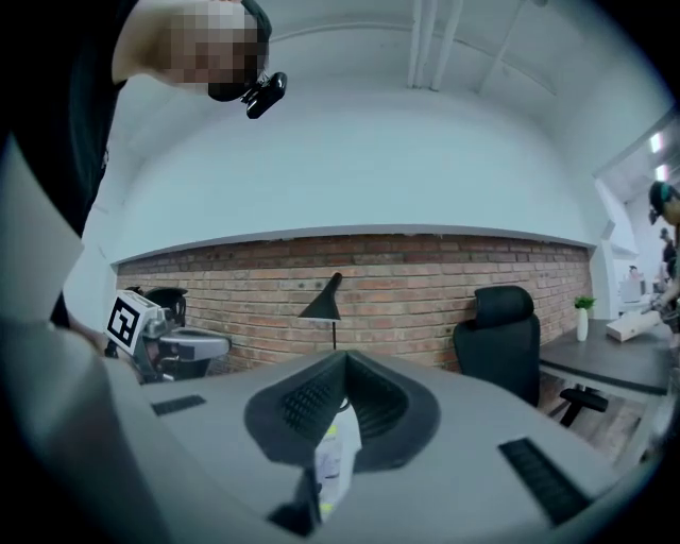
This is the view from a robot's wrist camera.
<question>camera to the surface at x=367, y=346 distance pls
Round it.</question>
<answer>69 centimetres.</answer>
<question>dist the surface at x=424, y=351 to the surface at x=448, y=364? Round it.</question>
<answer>16 centimetres.</answer>
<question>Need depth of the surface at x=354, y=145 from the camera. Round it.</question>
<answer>73 centimetres.</answer>
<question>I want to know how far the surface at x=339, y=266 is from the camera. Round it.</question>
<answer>76 centimetres.</answer>
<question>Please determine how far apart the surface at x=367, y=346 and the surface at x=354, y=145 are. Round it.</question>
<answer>102 centimetres.</answer>
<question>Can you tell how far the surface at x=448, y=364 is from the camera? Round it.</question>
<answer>63 centimetres.</answer>
